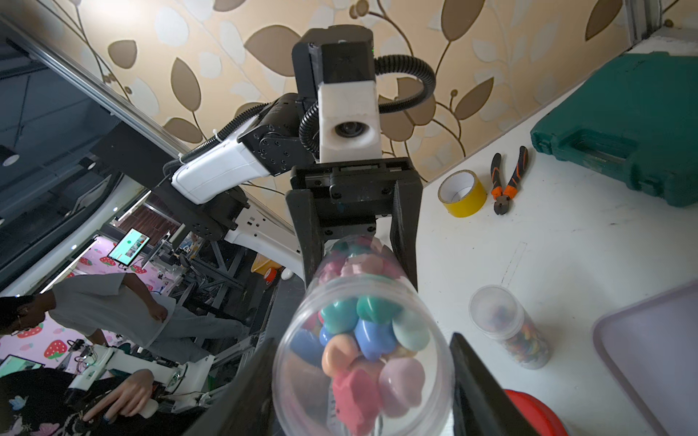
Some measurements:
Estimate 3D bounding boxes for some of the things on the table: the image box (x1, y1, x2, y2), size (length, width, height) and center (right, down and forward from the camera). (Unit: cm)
- orange black pliers: [491, 146, 529, 215]; [14.3, 6.5, 1.9]; [31.6, -6.7, 49.6] cm
- yellow tape roll: [438, 170, 487, 217]; [8.9, 8.6, 4.5]; [25.1, -5.0, 53.9] cm

